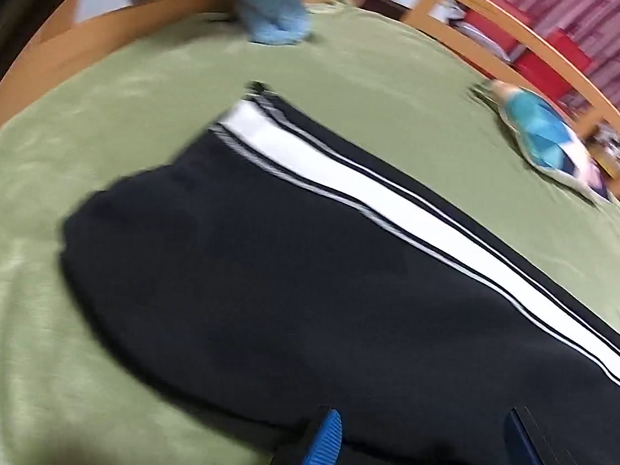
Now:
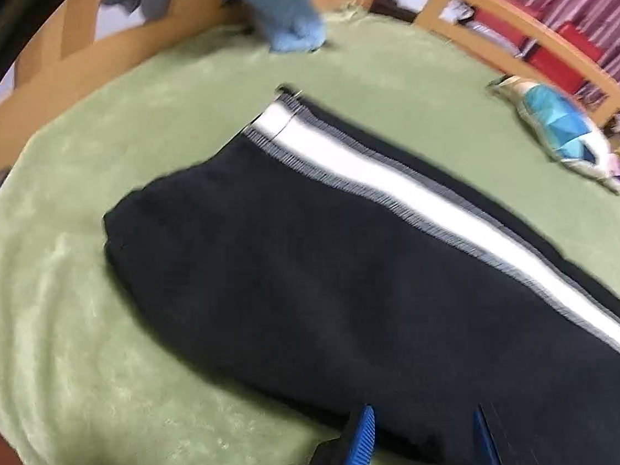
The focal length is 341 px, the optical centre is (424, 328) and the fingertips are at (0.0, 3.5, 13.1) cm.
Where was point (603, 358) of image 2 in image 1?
[577, 371]
